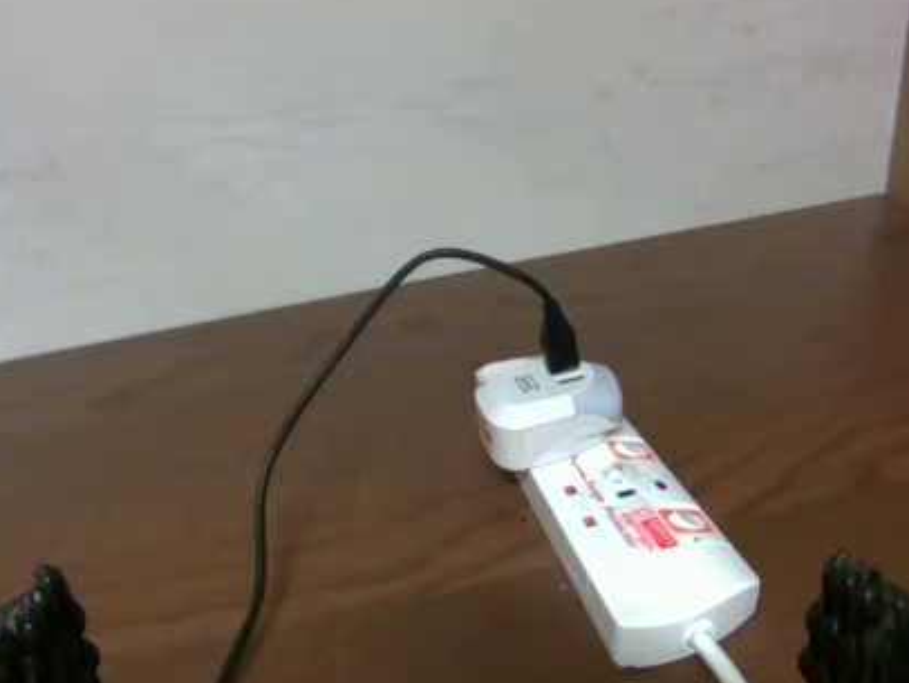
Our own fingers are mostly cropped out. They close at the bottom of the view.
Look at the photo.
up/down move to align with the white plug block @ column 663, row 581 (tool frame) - 11 cm down
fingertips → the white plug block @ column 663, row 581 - 21 cm
